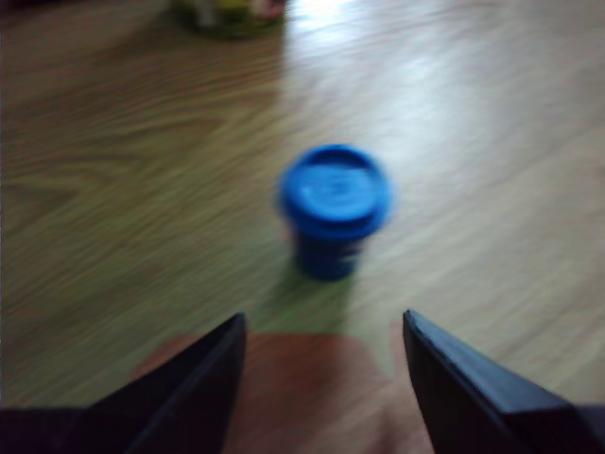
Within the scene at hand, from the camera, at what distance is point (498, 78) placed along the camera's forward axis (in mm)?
231

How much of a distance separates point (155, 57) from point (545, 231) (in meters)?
0.21

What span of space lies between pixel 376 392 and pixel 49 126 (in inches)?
7.29

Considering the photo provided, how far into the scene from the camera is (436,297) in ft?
0.50

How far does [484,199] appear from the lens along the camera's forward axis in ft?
0.59

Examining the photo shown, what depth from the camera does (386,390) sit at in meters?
0.13

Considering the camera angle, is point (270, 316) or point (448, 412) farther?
point (270, 316)

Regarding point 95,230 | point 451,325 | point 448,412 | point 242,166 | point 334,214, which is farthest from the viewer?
point 242,166

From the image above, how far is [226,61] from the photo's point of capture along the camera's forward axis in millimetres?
235

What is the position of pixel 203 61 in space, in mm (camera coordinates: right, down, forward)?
(-53, -90, 234)

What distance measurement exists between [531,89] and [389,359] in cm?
17.1

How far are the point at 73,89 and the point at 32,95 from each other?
0.064 ft

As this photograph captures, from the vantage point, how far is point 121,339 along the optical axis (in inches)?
5.58

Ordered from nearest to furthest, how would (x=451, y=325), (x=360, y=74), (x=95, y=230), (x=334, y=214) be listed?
(x=334, y=214), (x=451, y=325), (x=95, y=230), (x=360, y=74)

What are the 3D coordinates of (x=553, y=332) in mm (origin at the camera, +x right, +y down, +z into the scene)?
(85, 36, 146)

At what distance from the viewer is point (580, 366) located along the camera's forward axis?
5.47 inches

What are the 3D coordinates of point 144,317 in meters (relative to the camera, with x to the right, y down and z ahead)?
(-0.053, 0.031, 0.146)

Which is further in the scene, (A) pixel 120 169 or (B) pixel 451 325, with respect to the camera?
(A) pixel 120 169

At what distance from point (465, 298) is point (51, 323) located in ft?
0.47

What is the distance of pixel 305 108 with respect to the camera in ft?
0.70

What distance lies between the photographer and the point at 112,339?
0.14 metres

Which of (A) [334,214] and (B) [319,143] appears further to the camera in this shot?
(B) [319,143]
